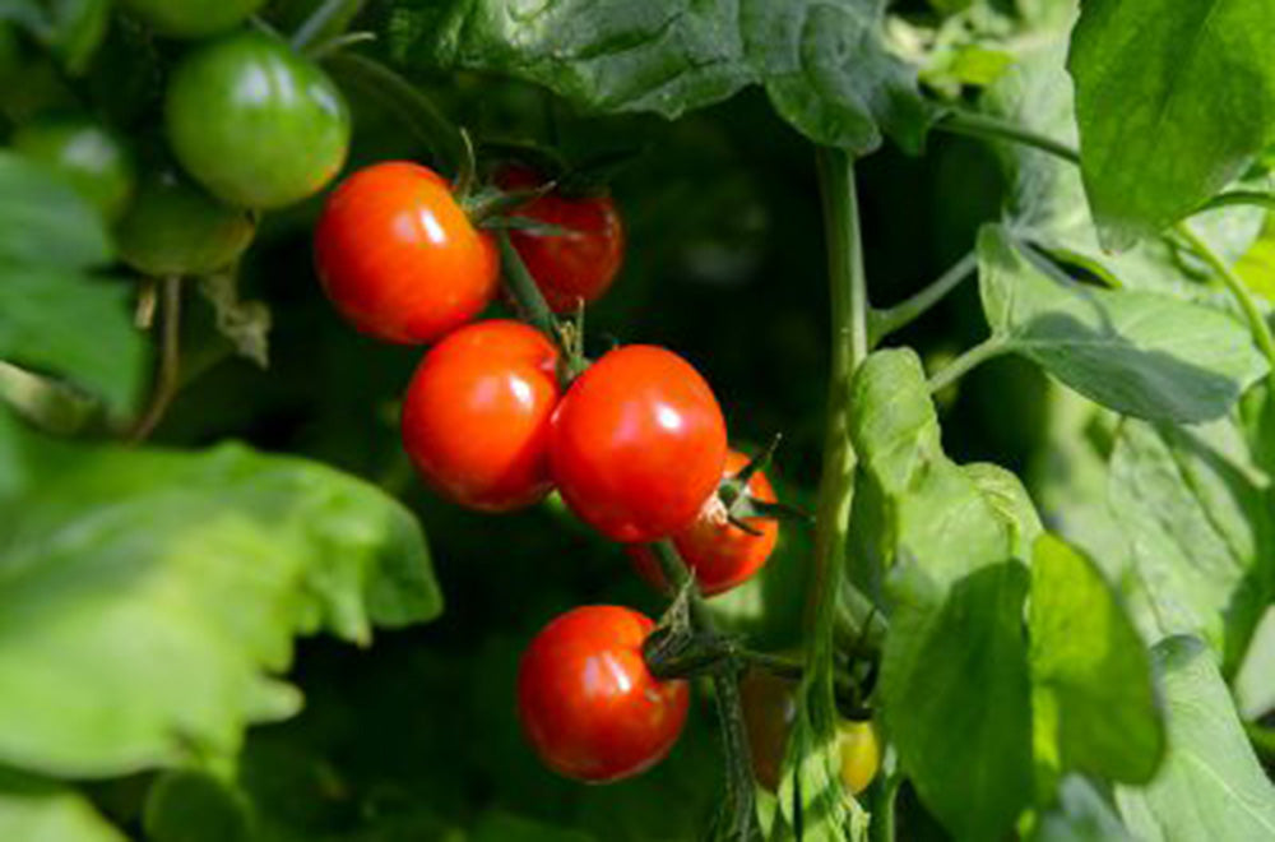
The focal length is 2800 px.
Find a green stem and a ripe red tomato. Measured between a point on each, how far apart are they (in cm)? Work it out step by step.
Green stem: pixel (838, 389), depth ≈ 49.5 cm
Ripe red tomato: pixel (636, 444), depth ≈ 43.5 cm
Difference in the image plane ≈ 3.7 cm
Depth difference = 49.5 − 43.5 = 6.0 cm
Total distance = √(difference in the image plane² + depth difference²) = √(3.7² + 6.0²) = 7.0 cm
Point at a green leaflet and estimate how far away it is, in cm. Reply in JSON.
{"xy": [1116, 338], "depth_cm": 50.2}
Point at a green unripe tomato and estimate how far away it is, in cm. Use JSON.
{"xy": [256, 121], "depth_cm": 40.0}
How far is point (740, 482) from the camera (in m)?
0.466
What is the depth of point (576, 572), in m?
0.648
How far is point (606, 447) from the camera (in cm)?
43.7
